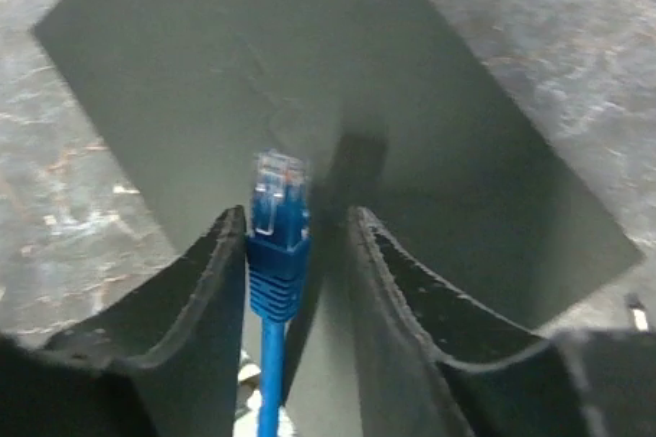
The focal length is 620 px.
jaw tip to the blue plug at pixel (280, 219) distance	1 centimeter
